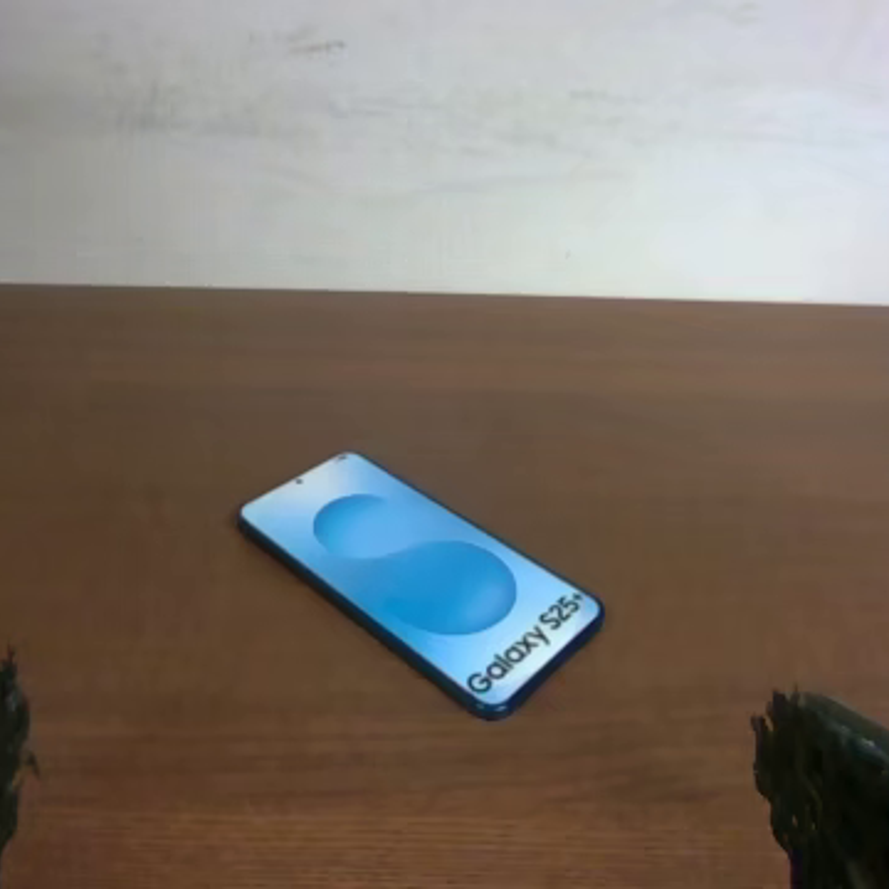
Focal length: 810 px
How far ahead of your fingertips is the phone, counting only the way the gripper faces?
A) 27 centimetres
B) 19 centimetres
B)
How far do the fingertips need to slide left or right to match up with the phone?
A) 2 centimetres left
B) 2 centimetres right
B)
